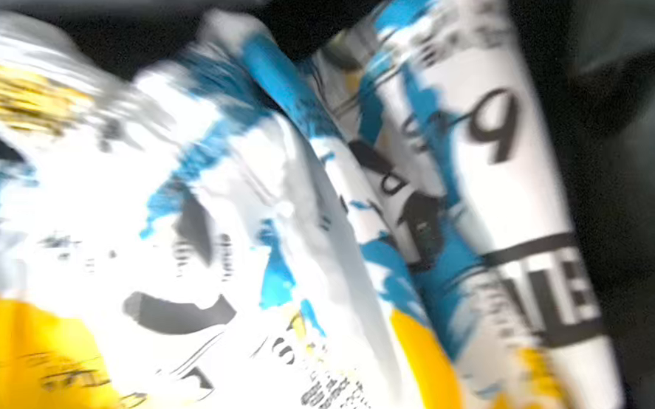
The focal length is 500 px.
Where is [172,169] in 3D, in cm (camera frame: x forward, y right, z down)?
(14.6, -4.1, -0.9)

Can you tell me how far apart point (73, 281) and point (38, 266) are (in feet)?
0.076

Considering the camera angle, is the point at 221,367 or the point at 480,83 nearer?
the point at 480,83

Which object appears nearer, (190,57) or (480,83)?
(480,83)

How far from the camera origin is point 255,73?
0.135 metres

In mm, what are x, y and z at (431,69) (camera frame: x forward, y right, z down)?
(104, 23, -27)

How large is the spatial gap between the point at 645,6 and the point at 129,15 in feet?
0.432

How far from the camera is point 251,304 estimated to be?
0.145 m

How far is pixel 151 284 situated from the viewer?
0.539ft

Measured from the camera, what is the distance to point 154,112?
14.5 centimetres

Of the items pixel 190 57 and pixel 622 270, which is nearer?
pixel 622 270

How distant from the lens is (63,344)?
0.221 m

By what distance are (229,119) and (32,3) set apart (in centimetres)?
6.2

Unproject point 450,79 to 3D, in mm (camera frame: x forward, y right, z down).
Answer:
(102, 26, -24)

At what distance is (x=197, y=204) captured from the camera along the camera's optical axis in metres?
0.145

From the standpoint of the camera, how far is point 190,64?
14.5cm

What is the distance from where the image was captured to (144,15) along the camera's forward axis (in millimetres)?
152

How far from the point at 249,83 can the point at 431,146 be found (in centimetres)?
5.6

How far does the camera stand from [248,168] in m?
0.134

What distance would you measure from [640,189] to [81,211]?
0.528 ft

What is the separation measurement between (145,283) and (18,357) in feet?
0.315
